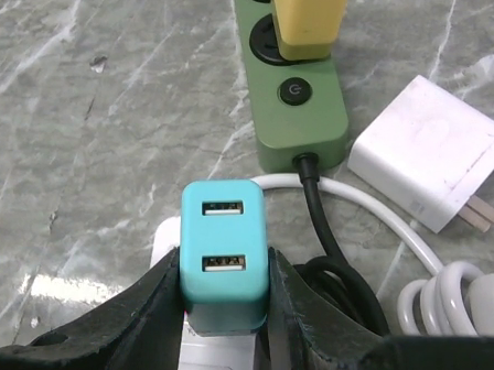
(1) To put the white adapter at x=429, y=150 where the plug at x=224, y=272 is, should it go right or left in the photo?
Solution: Left
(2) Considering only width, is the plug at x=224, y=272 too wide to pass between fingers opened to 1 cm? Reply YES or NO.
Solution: YES
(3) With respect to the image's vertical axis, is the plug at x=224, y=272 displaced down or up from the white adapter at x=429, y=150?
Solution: Down
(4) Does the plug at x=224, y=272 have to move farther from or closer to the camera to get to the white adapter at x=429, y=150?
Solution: Farther
